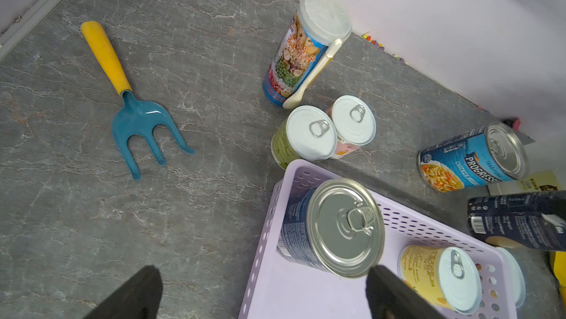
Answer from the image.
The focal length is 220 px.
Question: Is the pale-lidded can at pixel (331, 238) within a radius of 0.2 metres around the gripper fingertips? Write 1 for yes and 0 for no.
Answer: 1

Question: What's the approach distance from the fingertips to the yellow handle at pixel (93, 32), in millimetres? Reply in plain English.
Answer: Projected onto the approach axis, the distance from the fingertips to the yellow handle at pixel (93, 32) comes to 256 millimetres.

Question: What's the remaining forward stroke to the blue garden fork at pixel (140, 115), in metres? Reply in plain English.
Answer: Ignoring sideways offset, the blue garden fork at pixel (140, 115) is ahead of the fingertips along the tool axis by 0.209 metres.

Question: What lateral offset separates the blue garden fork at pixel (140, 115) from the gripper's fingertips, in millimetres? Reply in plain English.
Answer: Measured left/right from the fingertips, the blue garden fork at pixel (140, 115) sits 155 millimetres to the left.

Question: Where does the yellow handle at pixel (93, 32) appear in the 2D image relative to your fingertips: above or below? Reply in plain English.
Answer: The yellow handle at pixel (93, 32) appears above the fingertips in the 2D image.

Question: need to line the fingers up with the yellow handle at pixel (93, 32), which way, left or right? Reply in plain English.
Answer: Compared with the jaws, the yellow handle at pixel (93, 32) is off to the left.

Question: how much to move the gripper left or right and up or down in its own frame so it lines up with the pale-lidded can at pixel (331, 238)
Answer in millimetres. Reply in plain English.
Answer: The sideways and vertical offset from the gripper's axis to the pale-lidded can at pixel (331, 238) is 65 millimetres to the right and 64 millimetres down.

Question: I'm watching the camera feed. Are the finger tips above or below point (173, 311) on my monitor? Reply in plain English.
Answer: The finger tips appear above point (173, 311) in the camera image.

